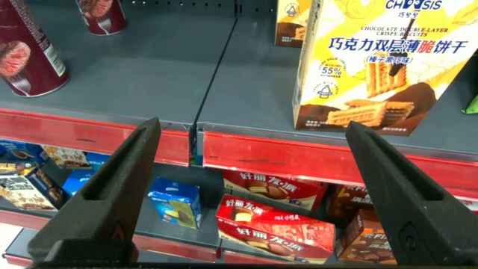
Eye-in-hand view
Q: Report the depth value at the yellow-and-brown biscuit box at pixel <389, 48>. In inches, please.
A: It's 7.3 inches away.
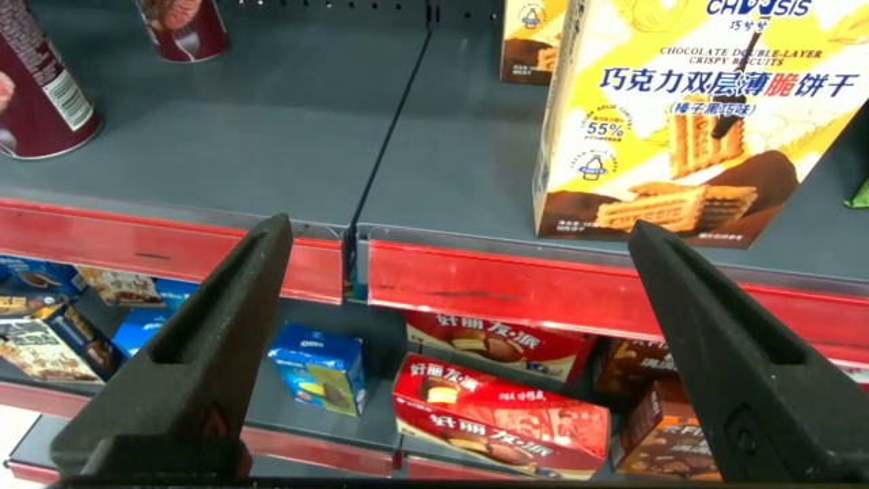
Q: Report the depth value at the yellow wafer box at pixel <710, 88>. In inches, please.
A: It's 7.2 inches away.
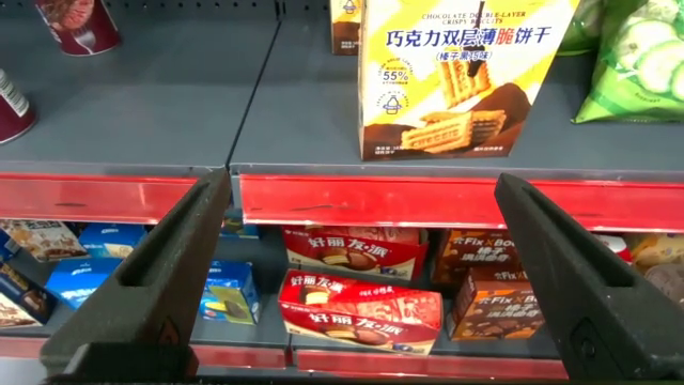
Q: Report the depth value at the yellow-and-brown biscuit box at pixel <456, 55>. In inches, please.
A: It's 8.5 inches away.
